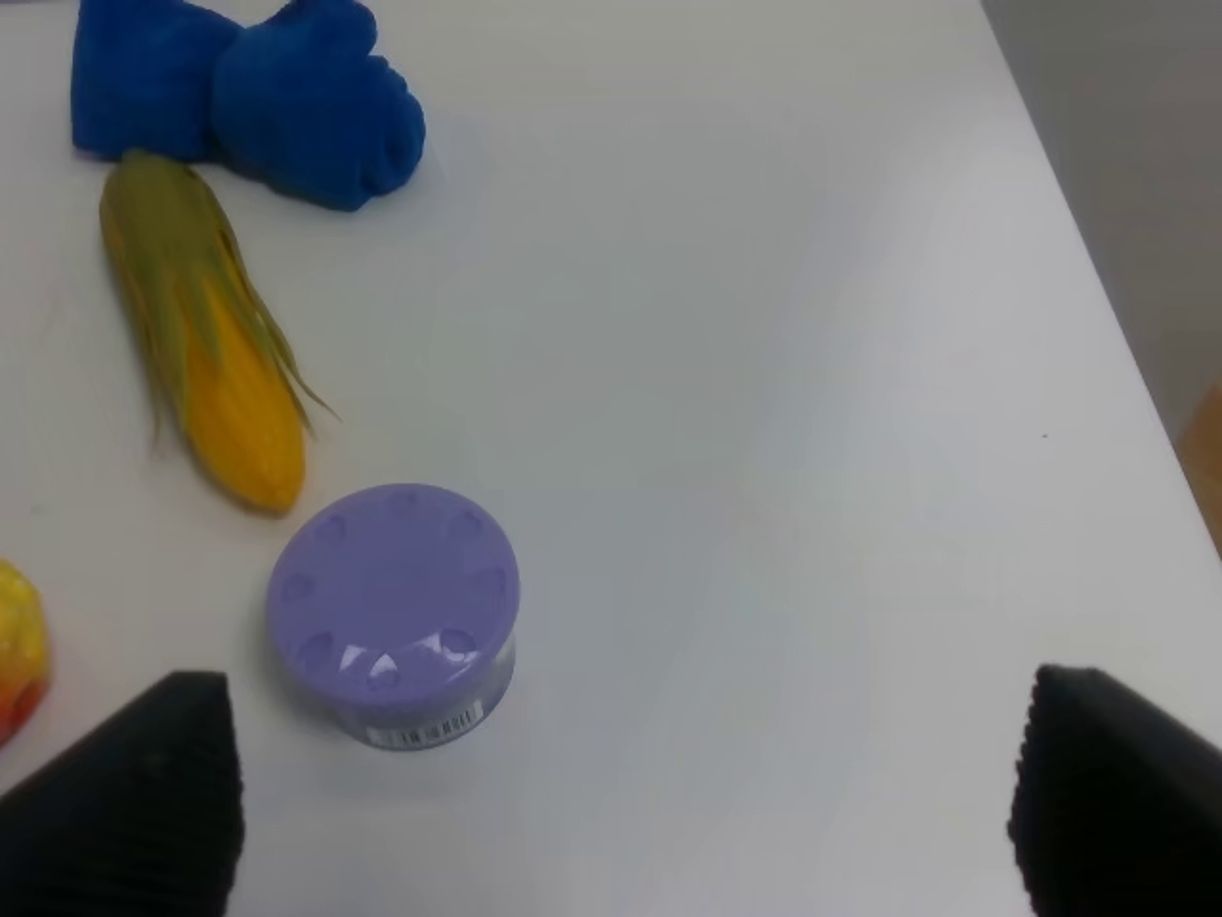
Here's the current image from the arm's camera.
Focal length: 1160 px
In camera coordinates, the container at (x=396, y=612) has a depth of 35.9 cm.
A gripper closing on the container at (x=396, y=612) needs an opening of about 7.5 cm.
